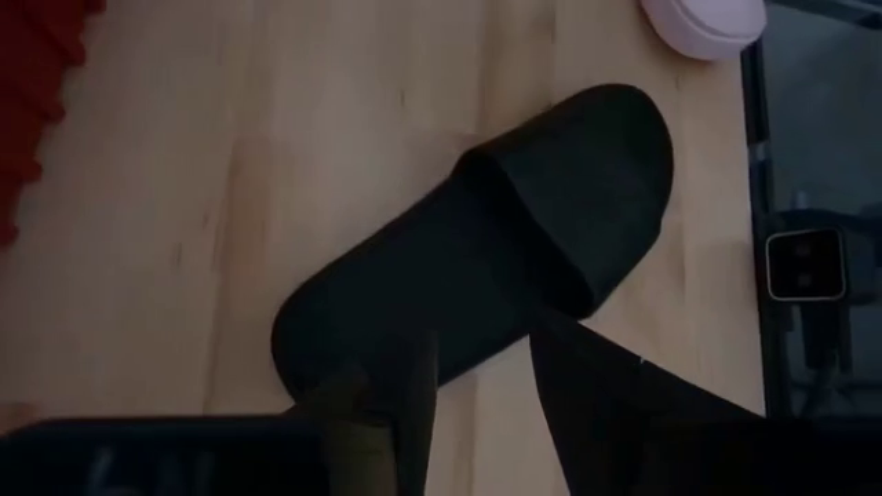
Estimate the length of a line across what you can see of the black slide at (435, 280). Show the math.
Actual size ≈ 23.7 cm
Edge pixels: (276, 364), (672, 158)
Size in pixels = √((672 − 276)² + (364 − 158)²) = 446 px
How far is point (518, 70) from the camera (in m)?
0.279
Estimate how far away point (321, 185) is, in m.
0.239
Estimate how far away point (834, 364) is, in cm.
25.9
